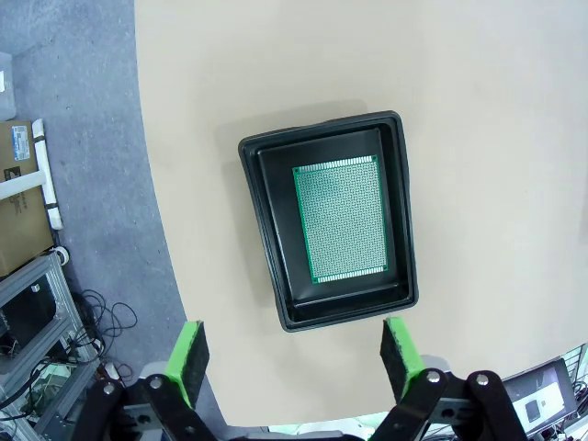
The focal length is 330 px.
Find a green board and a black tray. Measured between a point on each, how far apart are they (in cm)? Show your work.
Green board: at (337, 192), depth ≈ 30.4 cm
Black tray: at (307, 303), depth ≈ 33.6 cm
Difference across the image ≈ 11.5 cm
Depth difference = 33.6 - 30.4 = 3.2 cm
Straight-line distance = √(difference across the image² + depth difference²) = √(11.5² + 3.2²) = 11.9 cm
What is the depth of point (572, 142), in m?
0.290
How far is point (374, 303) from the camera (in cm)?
31.8
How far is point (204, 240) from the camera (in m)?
0.318
